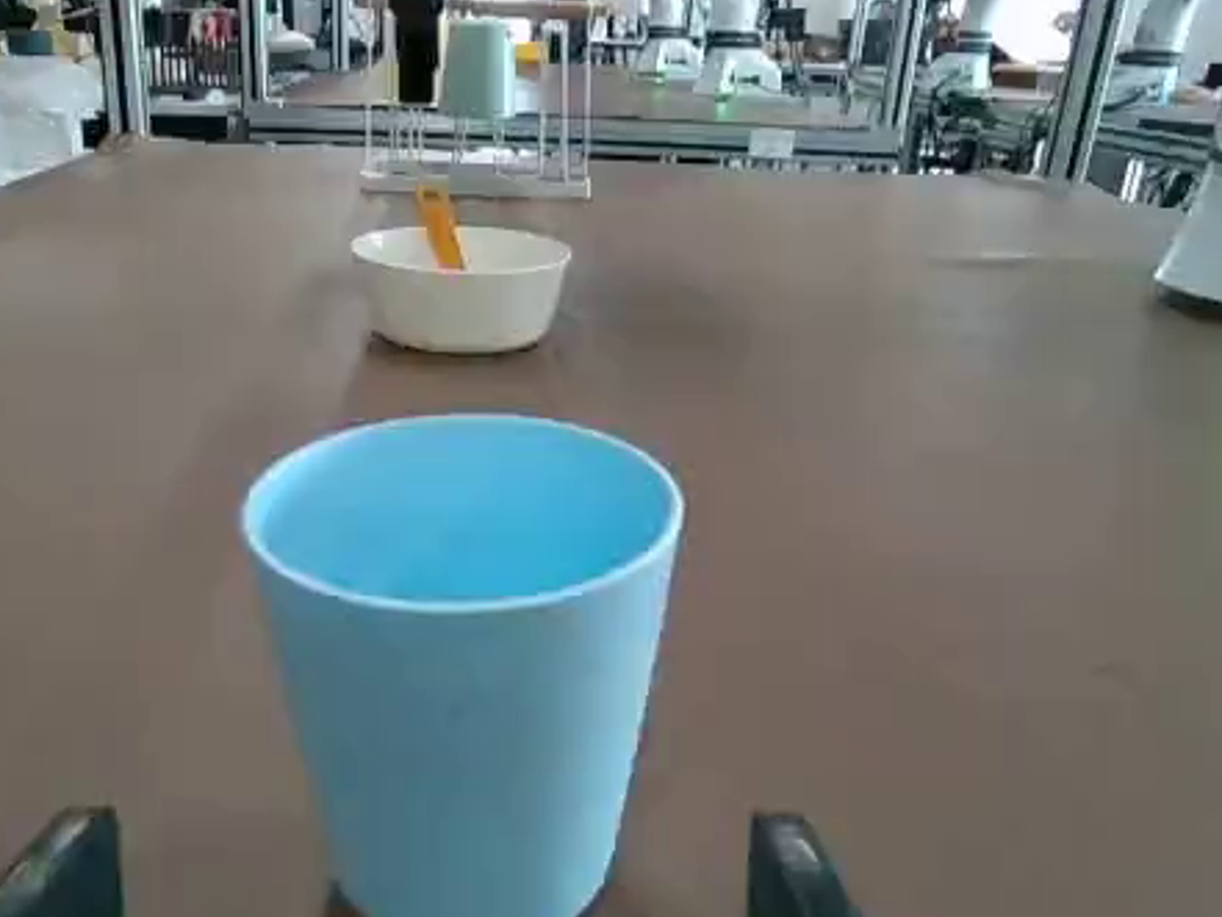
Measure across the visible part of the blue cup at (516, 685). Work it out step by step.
Actual size ≈ 6.2 cm
Endpoints: (286, 685), (647, 685)
Apparent size = 647 - 286 = 361 px
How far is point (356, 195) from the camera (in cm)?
102.9
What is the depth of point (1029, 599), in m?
0.341
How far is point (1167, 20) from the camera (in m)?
2.397
